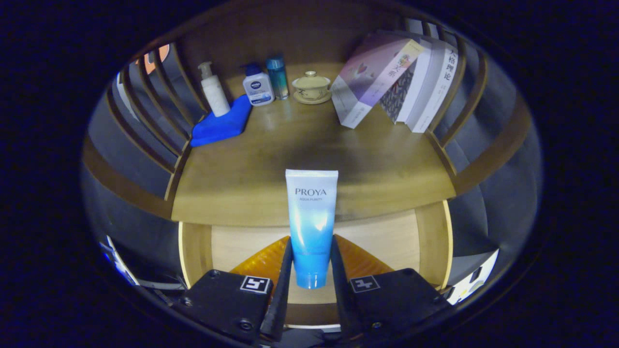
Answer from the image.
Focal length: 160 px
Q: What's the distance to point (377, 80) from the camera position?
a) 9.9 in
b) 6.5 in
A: b
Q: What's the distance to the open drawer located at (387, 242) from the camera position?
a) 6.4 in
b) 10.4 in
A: b
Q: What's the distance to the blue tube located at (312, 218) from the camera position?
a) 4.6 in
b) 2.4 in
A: a
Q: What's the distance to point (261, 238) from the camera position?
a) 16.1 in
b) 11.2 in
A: b
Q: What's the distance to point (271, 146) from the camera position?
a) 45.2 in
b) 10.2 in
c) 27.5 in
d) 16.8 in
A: b
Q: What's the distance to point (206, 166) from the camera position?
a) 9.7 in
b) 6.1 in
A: a
